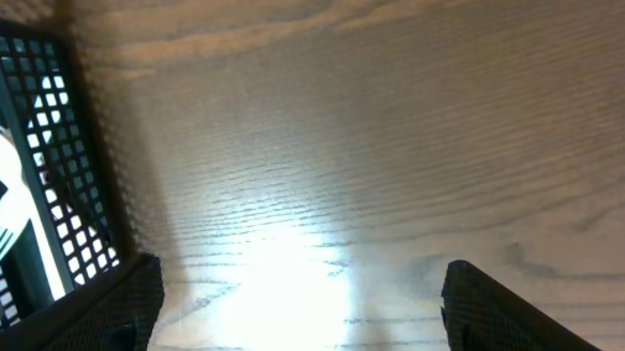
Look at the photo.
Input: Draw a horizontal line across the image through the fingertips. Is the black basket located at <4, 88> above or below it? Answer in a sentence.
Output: In the image, the black basket located at <4, 88> is above the fingertips.
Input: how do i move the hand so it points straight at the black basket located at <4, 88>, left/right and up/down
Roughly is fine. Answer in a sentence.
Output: I'd say 17cm to the left and 0cm up.
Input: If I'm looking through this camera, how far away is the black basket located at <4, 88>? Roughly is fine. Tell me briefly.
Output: Looks like 23cm.
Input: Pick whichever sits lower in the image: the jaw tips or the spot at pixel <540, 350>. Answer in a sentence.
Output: In the image, the spot at pixel <540, 350> appears lower than the jaw tips.
